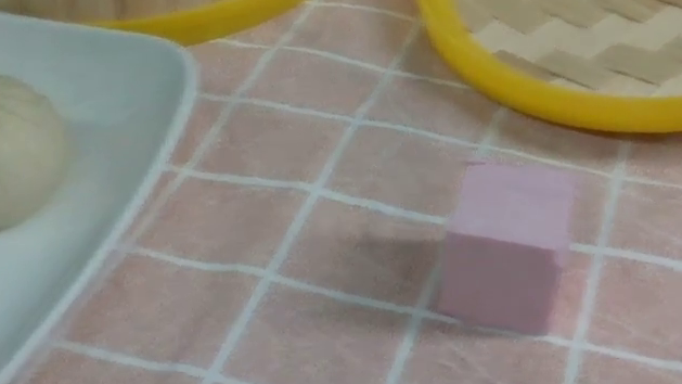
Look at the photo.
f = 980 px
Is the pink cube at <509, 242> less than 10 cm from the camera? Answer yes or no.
no
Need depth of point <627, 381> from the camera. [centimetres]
27.1 cm
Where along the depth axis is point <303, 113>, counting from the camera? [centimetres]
36.9 cm
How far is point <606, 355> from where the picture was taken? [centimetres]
27.8 cm
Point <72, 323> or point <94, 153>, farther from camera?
point <94, 153>
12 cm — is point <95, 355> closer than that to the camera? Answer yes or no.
no
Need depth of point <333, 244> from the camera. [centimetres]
31.5 cm
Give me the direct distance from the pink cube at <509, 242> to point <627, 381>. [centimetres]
5.3 cm
